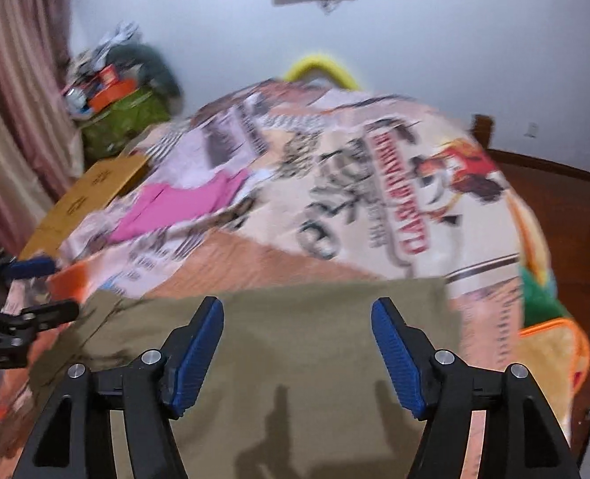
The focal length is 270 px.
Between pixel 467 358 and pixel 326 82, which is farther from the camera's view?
pixel 326 82

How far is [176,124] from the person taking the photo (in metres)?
0.991

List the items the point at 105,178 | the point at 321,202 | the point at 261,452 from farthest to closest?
1. the point at 105,178
2. the point at 321,202
3. the point at 261,452

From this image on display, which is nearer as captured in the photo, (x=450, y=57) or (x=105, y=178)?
(x=105, y=178)

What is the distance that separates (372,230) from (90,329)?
0.350 meters

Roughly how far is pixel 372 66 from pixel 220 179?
1.153 m

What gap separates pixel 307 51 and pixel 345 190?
118.5 cm

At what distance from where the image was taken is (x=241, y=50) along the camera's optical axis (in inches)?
48.29

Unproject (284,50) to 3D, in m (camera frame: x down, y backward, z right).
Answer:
(-0.990, -1.190, -0.056)

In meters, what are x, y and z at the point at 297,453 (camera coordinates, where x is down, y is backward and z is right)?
(0.159, -0.158, 0.002)

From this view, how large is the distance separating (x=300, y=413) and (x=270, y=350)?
0.064 meters

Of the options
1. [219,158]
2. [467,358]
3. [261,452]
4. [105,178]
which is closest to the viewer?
[261,452]

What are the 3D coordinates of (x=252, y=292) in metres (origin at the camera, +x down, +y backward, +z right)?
(0.055, -0.277, -0.044)

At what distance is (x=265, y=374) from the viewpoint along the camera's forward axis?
8.18 inches

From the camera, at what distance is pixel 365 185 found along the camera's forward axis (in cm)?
41.2

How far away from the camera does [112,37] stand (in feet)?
3.558

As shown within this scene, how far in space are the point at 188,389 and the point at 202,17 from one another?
1705 millimetres

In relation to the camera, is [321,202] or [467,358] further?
[321,202]

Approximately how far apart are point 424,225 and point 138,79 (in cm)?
171.2

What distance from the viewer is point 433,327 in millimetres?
224

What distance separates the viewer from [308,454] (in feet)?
0.513

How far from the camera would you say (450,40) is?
0.910 metres

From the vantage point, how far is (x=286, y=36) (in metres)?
1.131
